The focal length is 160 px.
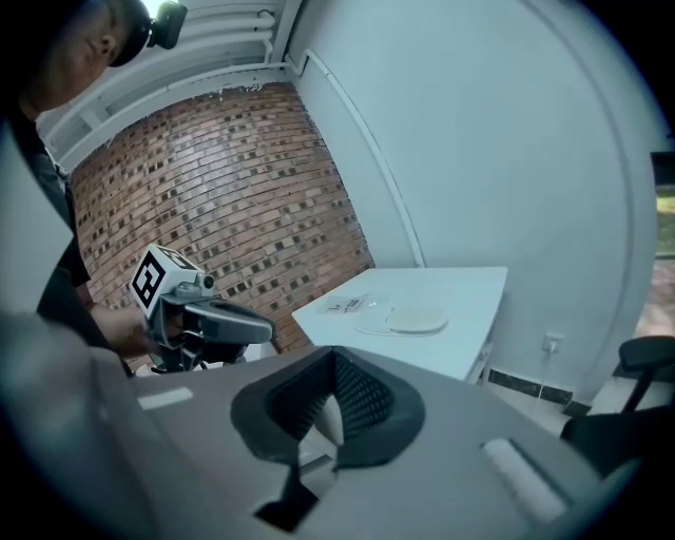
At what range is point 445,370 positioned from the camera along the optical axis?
0.766 feet

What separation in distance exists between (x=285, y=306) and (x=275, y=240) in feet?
1.292

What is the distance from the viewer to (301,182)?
952 millimetres

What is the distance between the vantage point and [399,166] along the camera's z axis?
67.1 cm

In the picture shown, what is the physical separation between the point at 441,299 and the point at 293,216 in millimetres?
876

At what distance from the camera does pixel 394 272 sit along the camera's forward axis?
2.792 feet

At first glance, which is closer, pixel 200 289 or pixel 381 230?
pixel 200 289

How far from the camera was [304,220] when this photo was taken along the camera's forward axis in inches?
38.01

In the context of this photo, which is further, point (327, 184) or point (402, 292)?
point (327, 184)

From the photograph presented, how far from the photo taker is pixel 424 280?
2.034 ft

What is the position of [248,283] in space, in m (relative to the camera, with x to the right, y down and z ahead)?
(-0.493, 0.081, 0.832)

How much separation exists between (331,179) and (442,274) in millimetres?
926

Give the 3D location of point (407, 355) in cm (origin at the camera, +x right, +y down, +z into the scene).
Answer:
(16.0, 19.5, 31.2)

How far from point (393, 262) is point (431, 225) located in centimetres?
37.0

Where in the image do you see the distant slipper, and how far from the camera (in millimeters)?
(417, 317), 407 millimeters

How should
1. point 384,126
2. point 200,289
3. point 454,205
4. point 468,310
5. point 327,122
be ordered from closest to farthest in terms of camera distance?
point 200,289 < point 468,310 < point 454,205 < point 384,126 < point 327,122

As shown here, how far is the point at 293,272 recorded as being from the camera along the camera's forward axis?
942mm

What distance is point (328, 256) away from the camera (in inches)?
40.87
